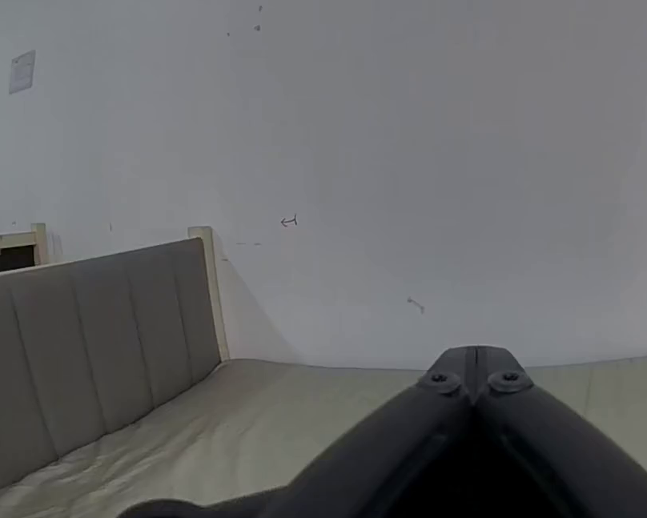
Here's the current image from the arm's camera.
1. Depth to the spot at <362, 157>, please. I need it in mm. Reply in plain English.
The camera is 1139mm from the spot at <362, 157>.
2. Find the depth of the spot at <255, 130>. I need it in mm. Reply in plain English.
The depth is 1248mm.
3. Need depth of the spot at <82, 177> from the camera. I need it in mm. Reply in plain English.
It's about 1566mm away.
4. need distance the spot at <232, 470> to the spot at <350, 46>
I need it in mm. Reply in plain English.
It comes to 1005mm.
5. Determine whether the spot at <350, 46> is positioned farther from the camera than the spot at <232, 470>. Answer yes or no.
yes
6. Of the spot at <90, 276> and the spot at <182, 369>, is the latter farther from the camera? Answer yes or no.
yes
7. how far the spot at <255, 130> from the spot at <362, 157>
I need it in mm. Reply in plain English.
It's about 327mm.
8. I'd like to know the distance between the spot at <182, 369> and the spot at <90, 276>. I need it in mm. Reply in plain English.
I'd say 368mm.
